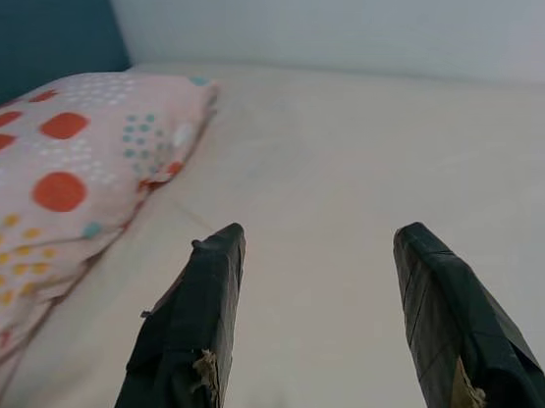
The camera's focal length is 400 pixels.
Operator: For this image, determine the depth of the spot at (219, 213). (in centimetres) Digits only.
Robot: 58.5
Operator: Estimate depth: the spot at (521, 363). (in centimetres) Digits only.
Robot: 6.5
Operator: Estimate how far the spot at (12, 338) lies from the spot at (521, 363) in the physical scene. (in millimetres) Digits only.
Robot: 500
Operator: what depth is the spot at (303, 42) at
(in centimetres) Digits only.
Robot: 88.4
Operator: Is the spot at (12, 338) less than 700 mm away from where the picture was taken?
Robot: Yes.
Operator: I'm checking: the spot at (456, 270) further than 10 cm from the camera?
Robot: No.
